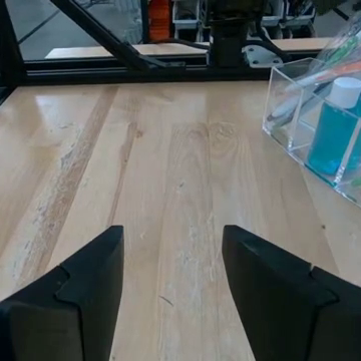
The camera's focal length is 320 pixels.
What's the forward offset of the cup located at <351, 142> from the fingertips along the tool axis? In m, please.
0.180 m
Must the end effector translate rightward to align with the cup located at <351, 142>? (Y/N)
Y
